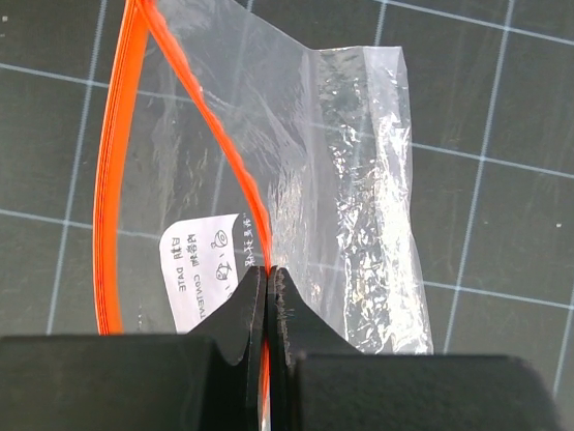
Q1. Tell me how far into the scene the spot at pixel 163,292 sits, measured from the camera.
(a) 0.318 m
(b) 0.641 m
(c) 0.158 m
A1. a

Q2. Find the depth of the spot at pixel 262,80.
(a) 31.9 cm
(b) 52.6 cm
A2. a

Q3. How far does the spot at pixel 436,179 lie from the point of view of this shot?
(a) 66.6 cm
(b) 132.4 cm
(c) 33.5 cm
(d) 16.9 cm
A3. c

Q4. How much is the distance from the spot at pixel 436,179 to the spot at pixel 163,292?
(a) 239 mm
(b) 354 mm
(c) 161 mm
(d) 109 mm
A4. a

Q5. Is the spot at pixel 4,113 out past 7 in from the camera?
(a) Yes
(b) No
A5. a

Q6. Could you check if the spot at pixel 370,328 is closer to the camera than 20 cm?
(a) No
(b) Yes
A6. a

